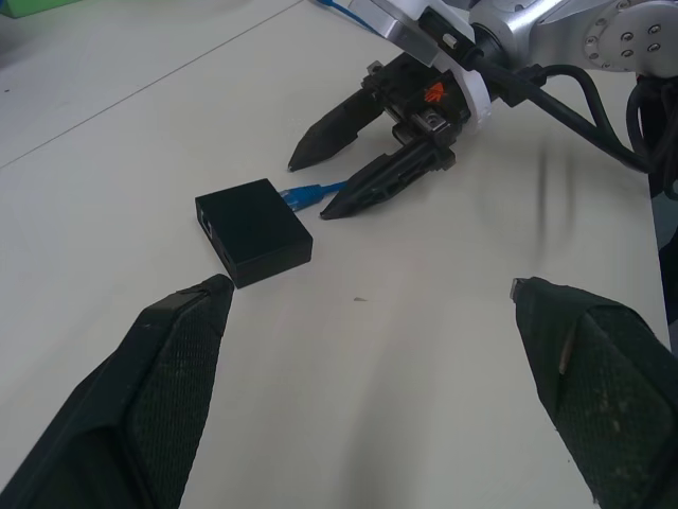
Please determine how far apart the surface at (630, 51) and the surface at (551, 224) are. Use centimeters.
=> 10.9
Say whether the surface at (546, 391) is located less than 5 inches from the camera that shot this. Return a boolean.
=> True
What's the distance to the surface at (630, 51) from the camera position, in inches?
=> 9.5
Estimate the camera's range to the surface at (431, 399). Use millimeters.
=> 184
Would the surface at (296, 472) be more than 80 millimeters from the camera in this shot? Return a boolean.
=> True
